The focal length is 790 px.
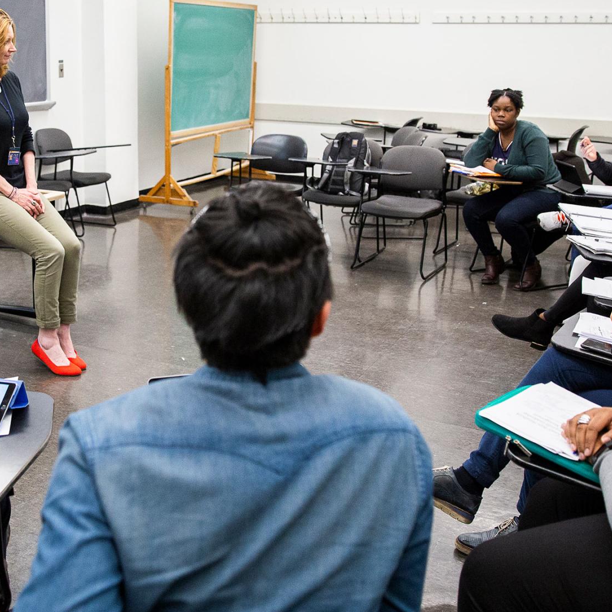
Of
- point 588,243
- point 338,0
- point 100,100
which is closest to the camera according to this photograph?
point 588,243

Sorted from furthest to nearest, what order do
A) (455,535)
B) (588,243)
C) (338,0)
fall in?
(338,0), (588,243), (455,535)

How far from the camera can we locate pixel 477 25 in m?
7.53

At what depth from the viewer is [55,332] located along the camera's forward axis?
3.69m

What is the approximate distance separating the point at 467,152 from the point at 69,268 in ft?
9.81

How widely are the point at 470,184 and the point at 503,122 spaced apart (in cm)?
50

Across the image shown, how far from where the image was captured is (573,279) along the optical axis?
3.77 meters

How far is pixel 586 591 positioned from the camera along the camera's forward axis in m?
1.34

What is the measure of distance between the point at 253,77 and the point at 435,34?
2030mm

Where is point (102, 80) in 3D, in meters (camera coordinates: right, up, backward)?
(-1.74, 1.93, -6.69)

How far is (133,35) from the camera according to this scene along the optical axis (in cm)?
684

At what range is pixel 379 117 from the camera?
8224mm

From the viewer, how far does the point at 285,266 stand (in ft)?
2.97

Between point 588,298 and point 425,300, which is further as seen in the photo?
point 425,300

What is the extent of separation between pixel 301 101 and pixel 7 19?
5600 millimetres

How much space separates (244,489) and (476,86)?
744 centimetres

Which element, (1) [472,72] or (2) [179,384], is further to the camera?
(1) [472,72]

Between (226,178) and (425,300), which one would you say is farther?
(226,178)

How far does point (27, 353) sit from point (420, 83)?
17.7 ft

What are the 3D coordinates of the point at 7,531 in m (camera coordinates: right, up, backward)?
(-0.69, -0.52, -1.88)

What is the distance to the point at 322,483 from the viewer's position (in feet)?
2.92

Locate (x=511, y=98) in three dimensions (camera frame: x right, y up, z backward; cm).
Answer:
(137, 138, -514)

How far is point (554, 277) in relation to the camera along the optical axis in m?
5.50
